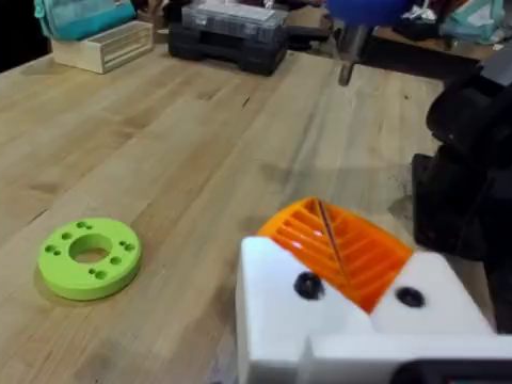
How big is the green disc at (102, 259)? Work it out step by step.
Real size ≈ 8.6 cm
Edge pixels: (38, 259), (139, 259)
Size in the image = 139 − 38 = 101 px
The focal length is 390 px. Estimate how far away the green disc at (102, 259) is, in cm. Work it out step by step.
Depth = focal length × real size ÷ size in the image = 390 × 8.6 ÷ 101 = 33.2 cm
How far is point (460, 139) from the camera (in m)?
0.399
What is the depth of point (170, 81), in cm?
73.0
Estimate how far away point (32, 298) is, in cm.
33.0
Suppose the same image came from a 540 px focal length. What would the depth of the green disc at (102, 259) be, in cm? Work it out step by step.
Depth = focal length × real size ÷ size in the image = 540 × 8.6 ÷ 101 = 46.0 cm
